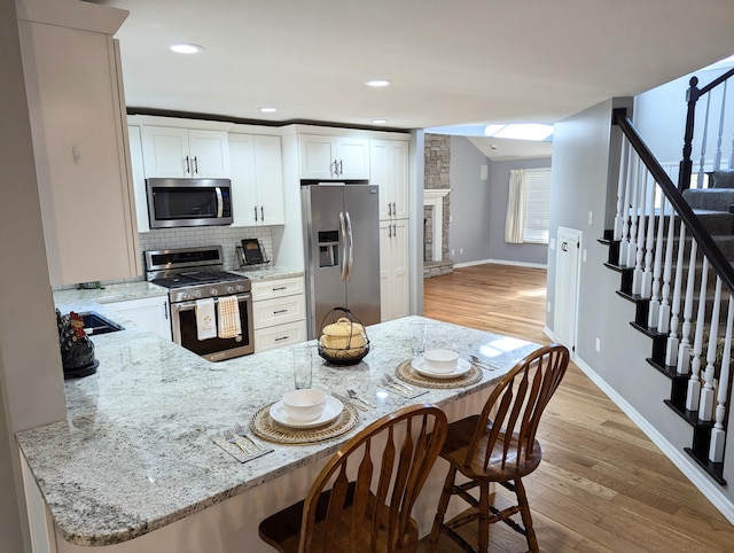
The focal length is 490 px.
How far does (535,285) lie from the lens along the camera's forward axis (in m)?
8.42

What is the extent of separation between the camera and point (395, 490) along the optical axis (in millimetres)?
1345

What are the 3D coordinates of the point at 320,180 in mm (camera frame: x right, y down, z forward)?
(-470, -970, 5000)

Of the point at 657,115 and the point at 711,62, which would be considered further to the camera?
the point at 657,115

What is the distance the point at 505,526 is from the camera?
2441 mm

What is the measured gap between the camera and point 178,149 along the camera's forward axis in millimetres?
4156

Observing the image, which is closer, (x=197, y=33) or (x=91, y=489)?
(x=91, y=489)

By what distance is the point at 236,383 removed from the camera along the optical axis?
6.56ft

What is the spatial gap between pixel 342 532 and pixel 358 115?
3.75m

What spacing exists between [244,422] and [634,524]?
2031mm

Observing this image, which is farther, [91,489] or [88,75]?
[88,75]

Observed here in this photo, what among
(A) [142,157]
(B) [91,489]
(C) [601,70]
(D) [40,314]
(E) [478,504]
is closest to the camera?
(B) [91,489]

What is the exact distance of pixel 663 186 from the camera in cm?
312

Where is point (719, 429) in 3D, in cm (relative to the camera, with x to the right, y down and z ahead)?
(184, 80, 258)

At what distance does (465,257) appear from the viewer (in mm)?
10539

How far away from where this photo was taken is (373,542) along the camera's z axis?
1.31 metres

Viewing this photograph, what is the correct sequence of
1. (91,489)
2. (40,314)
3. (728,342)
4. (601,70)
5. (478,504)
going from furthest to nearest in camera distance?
1. (601,70)
2. (728,342)
3. (478,504)
4. (40,314)
5. (91,489)

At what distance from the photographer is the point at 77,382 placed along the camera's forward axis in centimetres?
204

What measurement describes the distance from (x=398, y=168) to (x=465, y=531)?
160 inches

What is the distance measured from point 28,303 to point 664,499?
3.07 metres

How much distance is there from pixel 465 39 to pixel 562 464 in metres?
2.45

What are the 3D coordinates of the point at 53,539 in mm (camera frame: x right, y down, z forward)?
(-850, 714, 1339)

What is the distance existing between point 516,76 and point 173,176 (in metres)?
2.81
